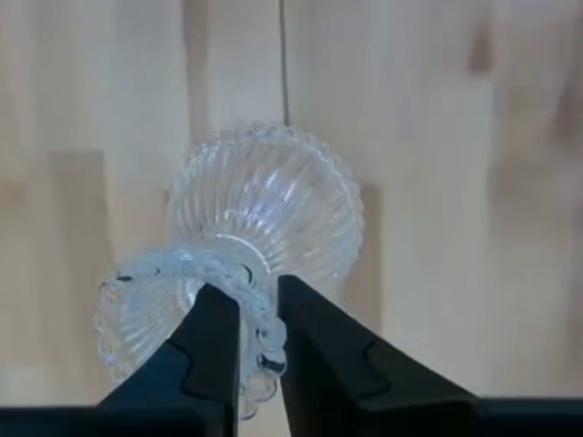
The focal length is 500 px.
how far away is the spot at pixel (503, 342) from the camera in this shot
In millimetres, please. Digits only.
243
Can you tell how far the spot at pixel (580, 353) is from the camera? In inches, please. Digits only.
9.6
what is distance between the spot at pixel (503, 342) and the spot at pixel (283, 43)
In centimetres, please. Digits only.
16.7
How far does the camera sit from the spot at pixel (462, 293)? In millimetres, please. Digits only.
240
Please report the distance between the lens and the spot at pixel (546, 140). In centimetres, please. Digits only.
22.7
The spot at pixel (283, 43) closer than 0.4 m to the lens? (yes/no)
yes
